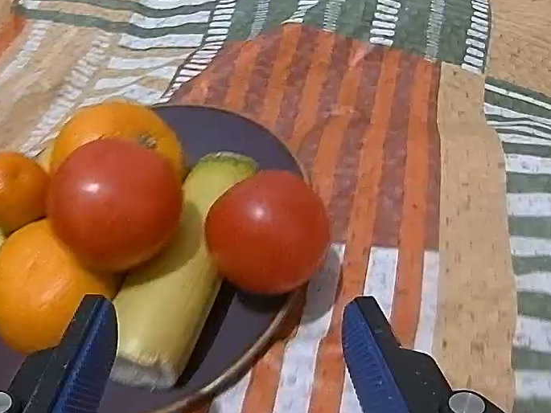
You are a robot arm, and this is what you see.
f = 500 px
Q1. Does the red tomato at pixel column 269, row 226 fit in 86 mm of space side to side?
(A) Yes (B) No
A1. A

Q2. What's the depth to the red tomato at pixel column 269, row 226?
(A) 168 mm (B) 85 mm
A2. A

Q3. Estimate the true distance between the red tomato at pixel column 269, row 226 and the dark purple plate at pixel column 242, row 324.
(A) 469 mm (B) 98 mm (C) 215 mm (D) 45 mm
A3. D

